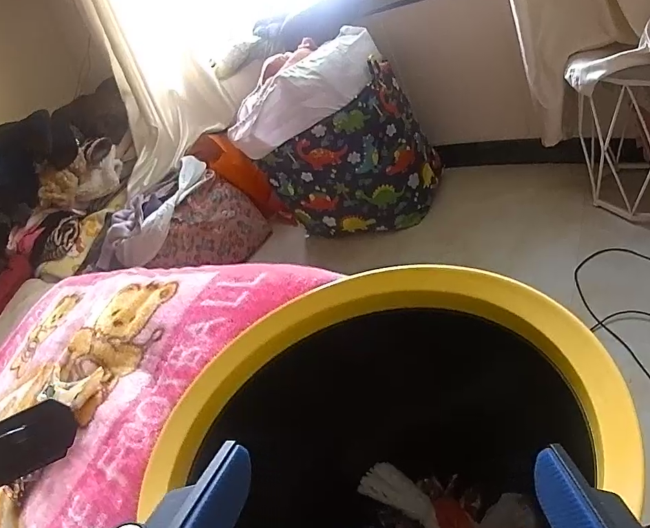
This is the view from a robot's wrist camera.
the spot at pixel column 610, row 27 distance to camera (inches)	30.7
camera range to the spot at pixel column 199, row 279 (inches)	18.6
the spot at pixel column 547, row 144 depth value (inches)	43.8
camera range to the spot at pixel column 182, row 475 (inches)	9.1
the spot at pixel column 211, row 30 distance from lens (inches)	69.5
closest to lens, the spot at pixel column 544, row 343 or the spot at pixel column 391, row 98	spot at pixel column 544, row 343
